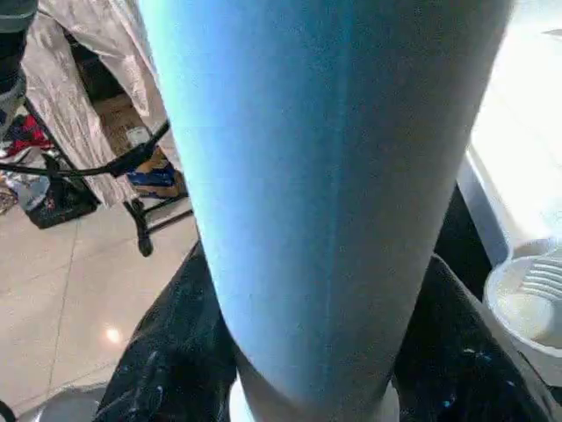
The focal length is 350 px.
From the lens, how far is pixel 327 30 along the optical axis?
3.6 centimetres

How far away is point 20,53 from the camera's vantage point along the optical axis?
0.288m

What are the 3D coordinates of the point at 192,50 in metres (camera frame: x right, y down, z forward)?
(-0.010, -0.018, 0.038)

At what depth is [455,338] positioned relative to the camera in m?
0.062

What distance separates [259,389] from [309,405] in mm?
11

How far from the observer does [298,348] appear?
0.063m

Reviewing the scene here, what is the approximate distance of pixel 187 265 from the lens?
72 mm

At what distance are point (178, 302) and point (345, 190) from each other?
3.9cm

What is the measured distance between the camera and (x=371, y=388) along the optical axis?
76 mm

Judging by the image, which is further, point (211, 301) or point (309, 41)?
point (211, 301)

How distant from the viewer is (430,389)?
6.6 centimetres

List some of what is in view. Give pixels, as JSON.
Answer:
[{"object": "round ribbed socket", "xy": [527, 303]}]

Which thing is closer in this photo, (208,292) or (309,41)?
(309,41)

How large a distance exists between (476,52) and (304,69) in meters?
0.020

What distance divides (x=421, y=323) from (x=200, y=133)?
0.185 feet

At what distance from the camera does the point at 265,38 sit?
3.6cm

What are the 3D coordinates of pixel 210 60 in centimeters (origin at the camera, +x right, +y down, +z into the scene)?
(-0.8, -1.7, 3.8)
